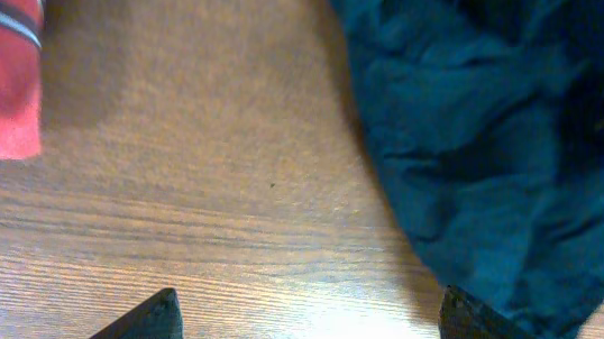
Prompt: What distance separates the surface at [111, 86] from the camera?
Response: 8.1 inches

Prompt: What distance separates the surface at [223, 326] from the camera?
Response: 8.6 inches

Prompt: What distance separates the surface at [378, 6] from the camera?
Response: 8.0 inches

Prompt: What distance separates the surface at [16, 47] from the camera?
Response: 6.1 inches

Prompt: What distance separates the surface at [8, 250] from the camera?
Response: 7.4 inches

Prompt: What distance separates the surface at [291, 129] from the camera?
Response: 9.3 inches

